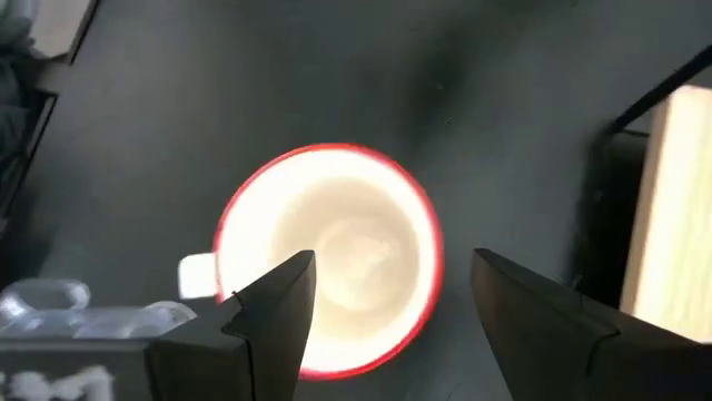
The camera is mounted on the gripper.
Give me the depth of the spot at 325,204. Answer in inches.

6.1 in

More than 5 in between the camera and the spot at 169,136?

yes

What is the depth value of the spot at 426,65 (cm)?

25.5 cm

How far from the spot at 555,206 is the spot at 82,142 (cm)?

34.9 cm

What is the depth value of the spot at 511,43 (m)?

0.249 m

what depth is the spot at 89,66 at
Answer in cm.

29.4 cm

